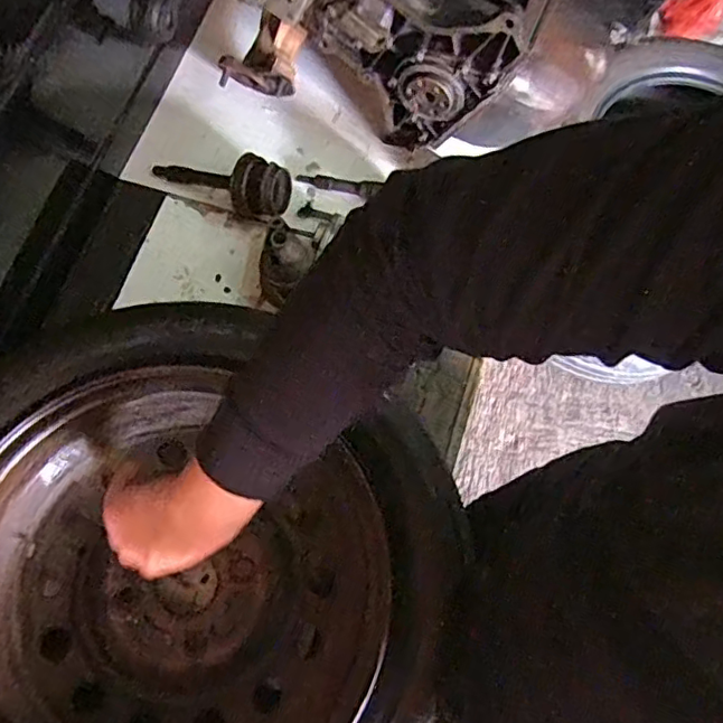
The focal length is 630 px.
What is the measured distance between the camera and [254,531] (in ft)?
2.116

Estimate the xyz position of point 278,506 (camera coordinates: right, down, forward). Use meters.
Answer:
(-0.086, 0.149, 0.649)

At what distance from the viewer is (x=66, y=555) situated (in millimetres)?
657

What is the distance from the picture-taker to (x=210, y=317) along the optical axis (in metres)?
0.627

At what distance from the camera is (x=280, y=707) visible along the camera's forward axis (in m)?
0.584

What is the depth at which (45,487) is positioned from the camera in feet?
2.001

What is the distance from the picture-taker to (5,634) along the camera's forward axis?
0.572 m

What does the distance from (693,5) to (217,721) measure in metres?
1.955

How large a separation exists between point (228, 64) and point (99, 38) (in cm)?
17.1

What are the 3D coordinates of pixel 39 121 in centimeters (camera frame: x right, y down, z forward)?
(-41.3, -30.8, 81.0)

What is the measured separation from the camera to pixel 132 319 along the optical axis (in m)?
0.625

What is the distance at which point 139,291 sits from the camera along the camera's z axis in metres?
0.793

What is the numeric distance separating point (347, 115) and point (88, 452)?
1.901 ft

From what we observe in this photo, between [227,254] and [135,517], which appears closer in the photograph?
[135,517]

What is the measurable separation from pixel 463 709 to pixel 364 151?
2.281 feet

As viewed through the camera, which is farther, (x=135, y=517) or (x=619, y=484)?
(x=619, y=484)

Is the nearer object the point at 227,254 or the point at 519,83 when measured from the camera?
the point at 519,83

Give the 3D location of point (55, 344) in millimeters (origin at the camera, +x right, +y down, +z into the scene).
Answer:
(-296, -17, 610)

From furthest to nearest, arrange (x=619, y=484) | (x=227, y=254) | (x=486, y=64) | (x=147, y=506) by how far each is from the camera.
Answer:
(x=227, y=254) > (x=486, y=64) > (x=619, y=484) > (x=147, y=506)

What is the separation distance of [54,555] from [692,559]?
602 mm

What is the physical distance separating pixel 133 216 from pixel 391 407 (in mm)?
456

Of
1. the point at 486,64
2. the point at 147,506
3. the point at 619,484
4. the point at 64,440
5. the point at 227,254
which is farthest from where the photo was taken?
the point at 227,254

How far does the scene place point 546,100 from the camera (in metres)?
0.773
